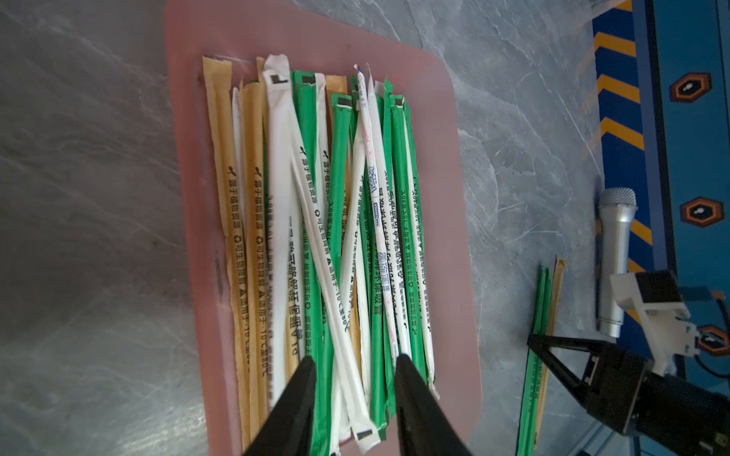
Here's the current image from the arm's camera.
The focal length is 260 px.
**Question:** Work out how the tool tip must move in its own frame to touch the straws at <336, 217>. Roughly is fine. Answer in a sentence.
**Answer:** The fingertips need to go 2 cm to the left, 1 cm up and 9 cm forward.

**Question:** Would the gripper have to move left or right to meet the white straw at <327, 276>? Tell me briefly.
**Answer:** Should be left.

**Question:** Determine the axial distance between the fingertips and the white straw at <327, 276>. Roughly is fine. Tell me briefly.
**Answer:** Approximately 7 cm.

